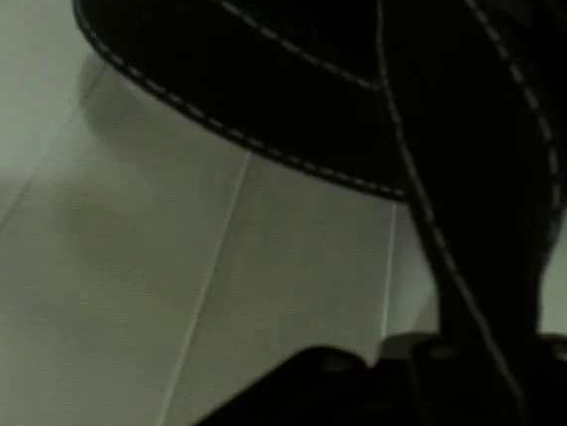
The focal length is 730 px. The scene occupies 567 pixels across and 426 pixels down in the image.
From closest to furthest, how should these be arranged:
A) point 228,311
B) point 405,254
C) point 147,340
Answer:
point 147,340, point 228,311, point 405,254

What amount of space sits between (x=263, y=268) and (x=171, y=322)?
2.15 inches

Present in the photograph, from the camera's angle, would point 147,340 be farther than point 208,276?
No

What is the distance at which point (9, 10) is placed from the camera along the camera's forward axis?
0.37 m

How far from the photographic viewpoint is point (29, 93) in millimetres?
339

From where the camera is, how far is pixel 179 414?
0.26 m

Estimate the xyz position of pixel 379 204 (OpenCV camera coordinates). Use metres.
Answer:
(0.052, -0.004, 0.389)

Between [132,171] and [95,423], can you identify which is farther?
[132,171]

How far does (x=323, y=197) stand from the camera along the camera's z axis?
374 millimetres

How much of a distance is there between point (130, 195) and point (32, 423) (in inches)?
4.46

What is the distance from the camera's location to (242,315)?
0.30 m

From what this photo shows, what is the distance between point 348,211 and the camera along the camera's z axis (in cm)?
37.4

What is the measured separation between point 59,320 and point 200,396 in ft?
0.19

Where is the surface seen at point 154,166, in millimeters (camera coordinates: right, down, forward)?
(-59, -21, 341)

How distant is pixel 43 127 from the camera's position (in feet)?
1.08

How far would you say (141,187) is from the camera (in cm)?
33.0

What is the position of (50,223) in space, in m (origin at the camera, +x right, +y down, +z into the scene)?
(-0.092, 0.005, 0.297)

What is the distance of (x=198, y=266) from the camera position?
312 mm

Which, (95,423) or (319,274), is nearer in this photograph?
(95,423)

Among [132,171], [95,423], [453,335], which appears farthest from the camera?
[132,171]

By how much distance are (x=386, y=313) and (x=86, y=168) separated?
0.15 meters

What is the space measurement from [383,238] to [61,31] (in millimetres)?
193
